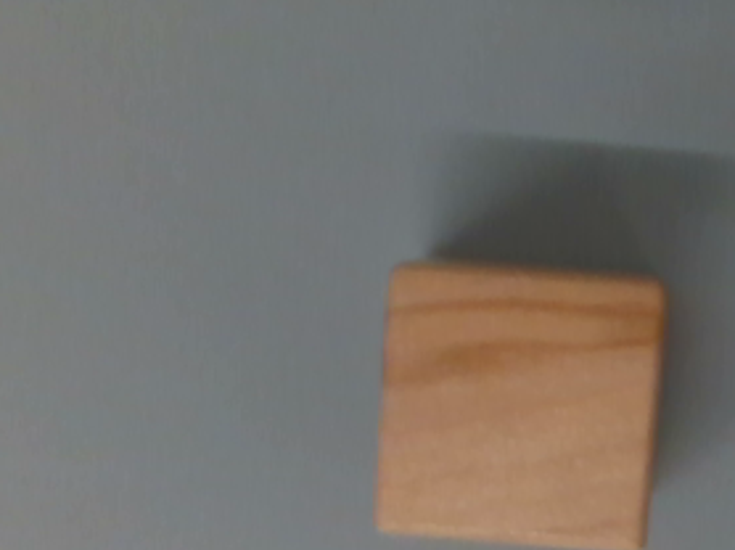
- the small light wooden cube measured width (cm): 4.4
